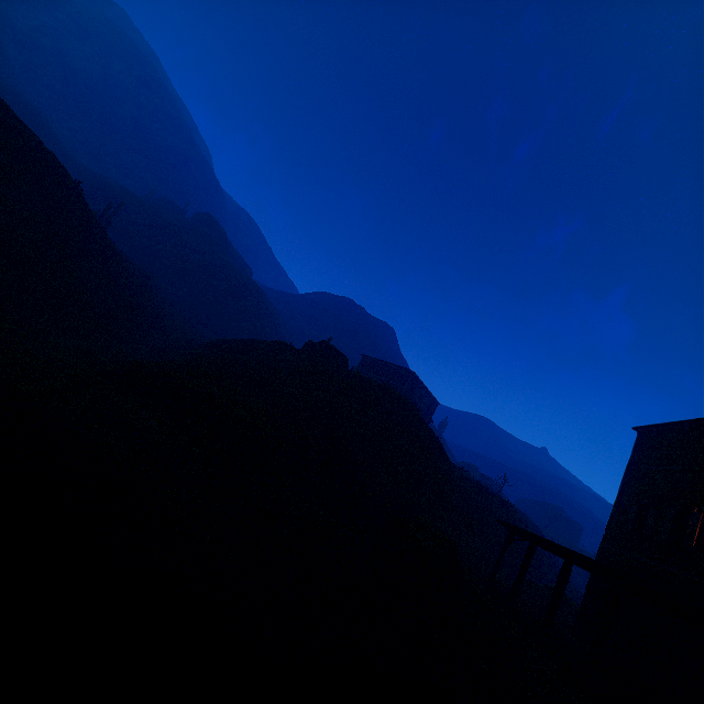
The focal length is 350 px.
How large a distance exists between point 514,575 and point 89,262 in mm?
36882

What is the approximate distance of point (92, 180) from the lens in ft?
173

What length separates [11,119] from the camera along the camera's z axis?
70.9 ft

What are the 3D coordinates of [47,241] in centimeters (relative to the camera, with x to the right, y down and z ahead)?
(-1798, -654, 2081)

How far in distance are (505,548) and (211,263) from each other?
179 feet

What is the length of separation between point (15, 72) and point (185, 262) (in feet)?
159

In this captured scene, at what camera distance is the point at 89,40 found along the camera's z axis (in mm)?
79188

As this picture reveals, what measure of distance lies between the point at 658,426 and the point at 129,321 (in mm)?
33712

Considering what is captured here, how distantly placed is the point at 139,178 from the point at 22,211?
214 feet

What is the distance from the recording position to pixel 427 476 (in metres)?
22.3

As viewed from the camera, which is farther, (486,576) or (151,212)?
(151,212)

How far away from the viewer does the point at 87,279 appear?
2331 cm

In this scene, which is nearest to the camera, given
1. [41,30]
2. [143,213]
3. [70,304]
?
[70,304]

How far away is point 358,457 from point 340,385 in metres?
5.77

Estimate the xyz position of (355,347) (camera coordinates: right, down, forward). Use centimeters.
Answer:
(87, -112, 7931)

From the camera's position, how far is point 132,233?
50125 millimetres

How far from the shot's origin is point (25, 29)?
212 ft

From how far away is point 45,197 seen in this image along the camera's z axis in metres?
21.2

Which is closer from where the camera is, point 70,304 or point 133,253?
point 70,304

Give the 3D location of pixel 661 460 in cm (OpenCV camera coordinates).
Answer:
(1383, 484, 1573)

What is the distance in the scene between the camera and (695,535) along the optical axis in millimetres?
12484

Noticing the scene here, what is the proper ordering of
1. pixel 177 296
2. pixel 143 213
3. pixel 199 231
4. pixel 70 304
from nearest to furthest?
pixel 70 304 → pixel 177 296 → pixel 143 213 → pixel 199 231
